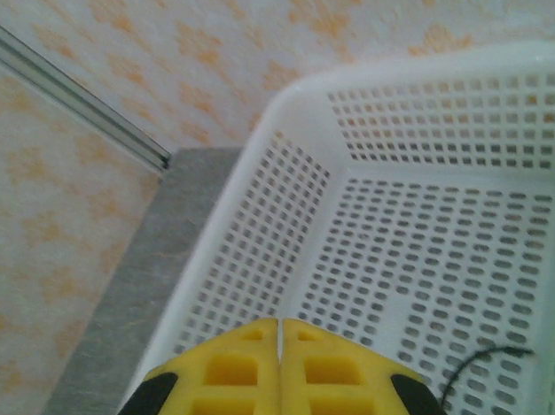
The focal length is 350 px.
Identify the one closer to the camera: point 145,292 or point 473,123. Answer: Point 473,123.
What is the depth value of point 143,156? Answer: 0.605m.
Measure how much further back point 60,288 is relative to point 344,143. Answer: 0.207m.
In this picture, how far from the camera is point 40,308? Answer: 0.526m.
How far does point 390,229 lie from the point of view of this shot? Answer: 0.304m.
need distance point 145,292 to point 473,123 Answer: 0.420m.
